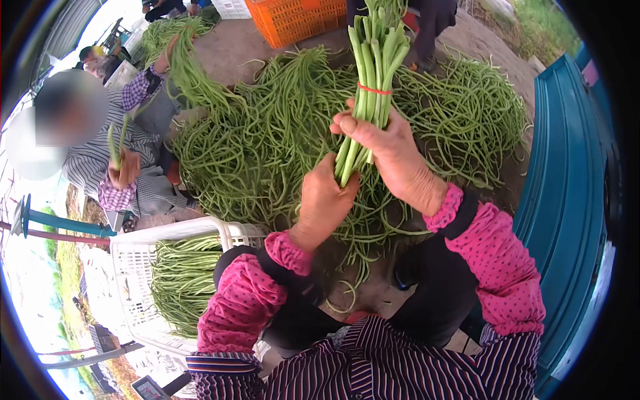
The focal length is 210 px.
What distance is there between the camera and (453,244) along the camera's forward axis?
20.2cm

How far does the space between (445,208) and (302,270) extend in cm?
18.8

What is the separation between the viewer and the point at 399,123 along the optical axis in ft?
0.662

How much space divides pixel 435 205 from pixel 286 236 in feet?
0.598

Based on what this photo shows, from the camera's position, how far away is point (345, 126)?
18.6cm

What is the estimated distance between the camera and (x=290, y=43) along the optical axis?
0.856 m

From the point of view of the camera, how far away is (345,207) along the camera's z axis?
263mm

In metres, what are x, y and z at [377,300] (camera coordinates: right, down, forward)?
(0.238, 0.359, 0.605)

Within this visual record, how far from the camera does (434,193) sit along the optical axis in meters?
0.188

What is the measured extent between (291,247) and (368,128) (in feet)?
0.536

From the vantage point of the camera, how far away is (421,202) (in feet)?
0.662

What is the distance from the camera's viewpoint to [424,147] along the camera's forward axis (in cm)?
68.4

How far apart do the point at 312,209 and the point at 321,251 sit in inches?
17.74

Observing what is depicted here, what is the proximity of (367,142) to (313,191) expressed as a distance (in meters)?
0.099

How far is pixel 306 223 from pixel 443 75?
0.967m

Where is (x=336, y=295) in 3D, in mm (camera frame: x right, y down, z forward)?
(99, 347, 643)

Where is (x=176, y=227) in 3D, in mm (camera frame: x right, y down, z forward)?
(-357, 88, 468)

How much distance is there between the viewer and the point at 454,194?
0.178 meters
